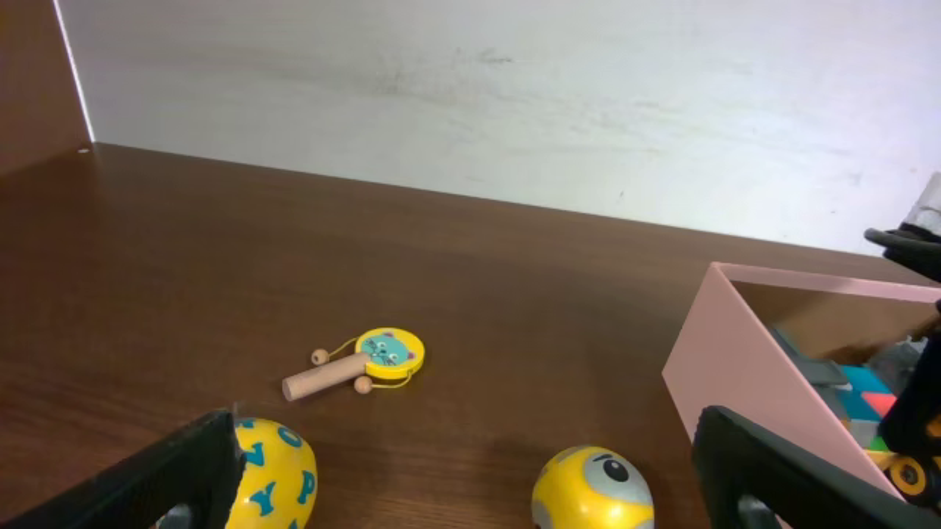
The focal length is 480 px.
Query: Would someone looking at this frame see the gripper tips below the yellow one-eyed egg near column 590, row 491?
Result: no
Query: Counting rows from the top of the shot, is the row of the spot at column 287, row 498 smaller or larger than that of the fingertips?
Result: larger
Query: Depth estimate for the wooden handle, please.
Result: 30.9 centimetres
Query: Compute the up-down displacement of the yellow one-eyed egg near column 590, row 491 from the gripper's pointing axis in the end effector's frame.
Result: 11.5 centimetres down
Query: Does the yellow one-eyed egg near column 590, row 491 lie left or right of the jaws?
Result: right
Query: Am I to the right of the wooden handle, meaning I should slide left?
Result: yes
